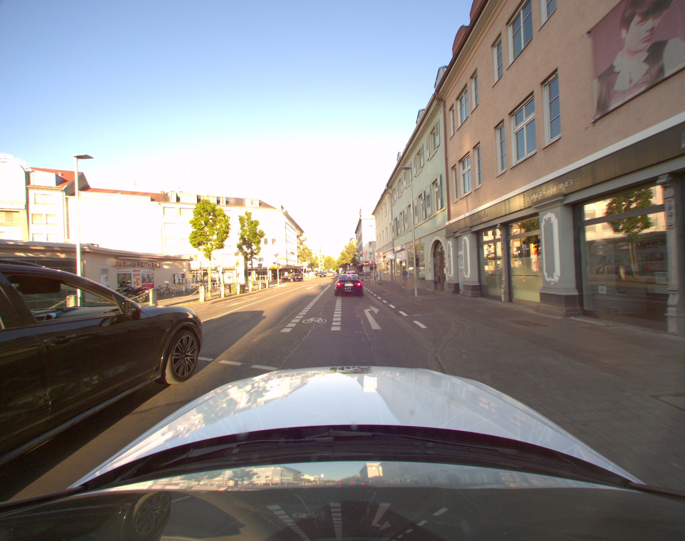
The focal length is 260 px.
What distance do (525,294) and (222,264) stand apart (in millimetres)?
55878

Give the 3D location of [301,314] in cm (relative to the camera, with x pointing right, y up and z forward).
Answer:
(-175, -170, 973)

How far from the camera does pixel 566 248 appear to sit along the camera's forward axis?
6994 millimetres

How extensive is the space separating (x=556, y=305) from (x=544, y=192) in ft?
10.5

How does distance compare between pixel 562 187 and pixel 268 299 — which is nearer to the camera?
pixel 562 187

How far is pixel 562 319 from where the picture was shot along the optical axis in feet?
20.9

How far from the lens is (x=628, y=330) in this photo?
5.04m

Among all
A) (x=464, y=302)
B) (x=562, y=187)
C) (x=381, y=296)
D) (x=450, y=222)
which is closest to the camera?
(x=562, y=187)

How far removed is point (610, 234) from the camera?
6122mm

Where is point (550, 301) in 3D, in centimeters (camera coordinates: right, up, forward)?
(583, -93, 735)

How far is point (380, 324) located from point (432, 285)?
11.0 m

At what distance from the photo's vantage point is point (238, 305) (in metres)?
14.6

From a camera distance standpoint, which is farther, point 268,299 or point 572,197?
point 268,299

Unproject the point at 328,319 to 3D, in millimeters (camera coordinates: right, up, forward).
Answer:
(-610, -1674, 8537)

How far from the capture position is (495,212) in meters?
9.83

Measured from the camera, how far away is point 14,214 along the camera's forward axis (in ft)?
136

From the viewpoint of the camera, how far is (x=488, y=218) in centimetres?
1028

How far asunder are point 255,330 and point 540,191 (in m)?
9.22

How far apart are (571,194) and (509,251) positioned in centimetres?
565

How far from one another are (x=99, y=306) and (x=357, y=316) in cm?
724

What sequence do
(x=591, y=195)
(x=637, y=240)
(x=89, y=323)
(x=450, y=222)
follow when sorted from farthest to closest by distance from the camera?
(x=450, y=222), (x=637, y=240), (x=591, y=195), (x=89, y=323)

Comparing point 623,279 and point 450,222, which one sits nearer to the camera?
point 623,279

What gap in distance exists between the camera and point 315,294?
18.8m
